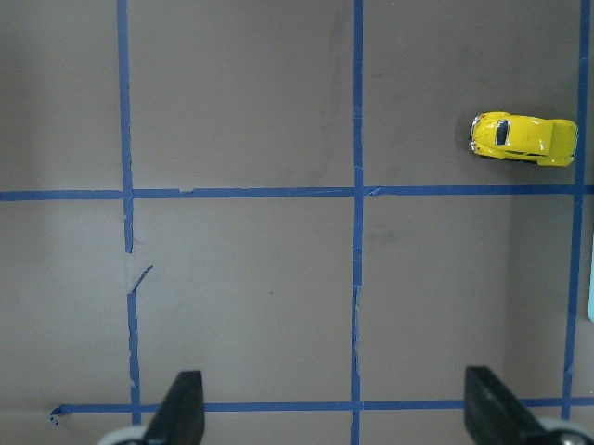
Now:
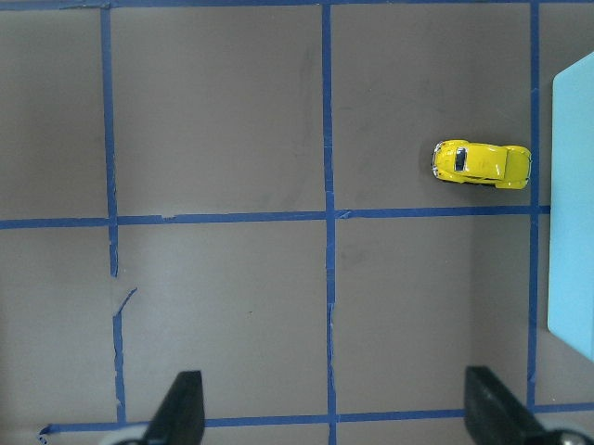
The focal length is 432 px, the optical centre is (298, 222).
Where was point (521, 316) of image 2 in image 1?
[559, 303]
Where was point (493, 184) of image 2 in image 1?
[535, 161]
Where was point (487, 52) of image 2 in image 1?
[533, 16]
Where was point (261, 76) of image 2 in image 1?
[287, 40]
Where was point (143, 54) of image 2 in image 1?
[161, 15]
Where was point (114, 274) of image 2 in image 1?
[129, 251]
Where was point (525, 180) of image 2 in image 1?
[571, 156]
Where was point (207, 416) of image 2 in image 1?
[224, 400]
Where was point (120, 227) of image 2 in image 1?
[135, 200]
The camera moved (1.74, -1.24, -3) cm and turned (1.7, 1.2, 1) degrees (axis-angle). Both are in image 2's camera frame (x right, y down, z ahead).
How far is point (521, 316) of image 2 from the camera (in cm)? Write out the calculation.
Same point in image 1: (559, 303)
Lens distortion: small
Without the rotation = (559, 303) rotated by (-1.7, -1.2, -1) degrees = (550, 311)
Parallax in x = 550 - 521 = 29 px
Pixels from centre = 550 - 298 = 252 px
Depth = (focal length * move right - pixels from centre * move ahead) / parallax = (432 * 1.74 - 252 * (-3)) / 29 = (751.68 - (-756)) / 29 = 1507.68 / 29 = 52.0 cm
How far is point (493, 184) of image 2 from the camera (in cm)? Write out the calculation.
Same point in image 1: (535, 161)
Lens distortion: small
Without the rotation = (535, 161) rotated by (-1.7, -1.2, -1) degrees = (522, 171)
Parallax in x = 522 - 493 = 29 px
Pixels from centre = 522 - 298 = 224 px
Depth = (focal length * move right - pixels from centre * move ahead) / parallax = (432 * 1.74 - 224 * (-3)) / 29 = (751.68 - (-672)) / 29 = 1423.68 / 29 = 49.1 cm
